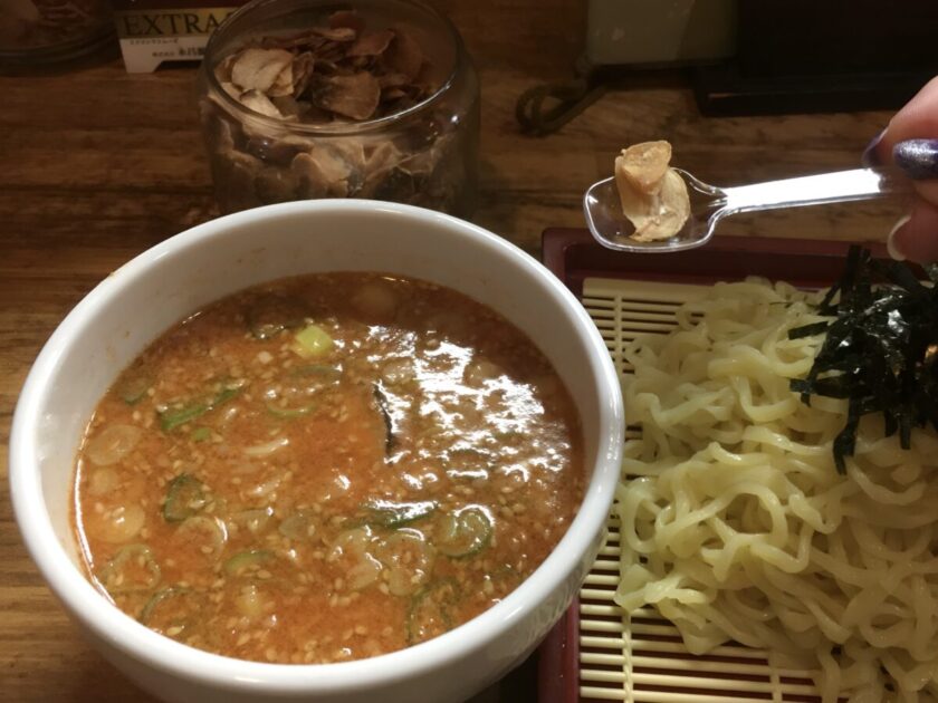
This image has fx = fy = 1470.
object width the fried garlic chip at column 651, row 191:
17 mm
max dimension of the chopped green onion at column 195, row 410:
21 mm
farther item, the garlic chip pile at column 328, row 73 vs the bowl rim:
the garlic chip pile
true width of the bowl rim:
124 mm
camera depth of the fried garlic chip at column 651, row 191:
373 mm
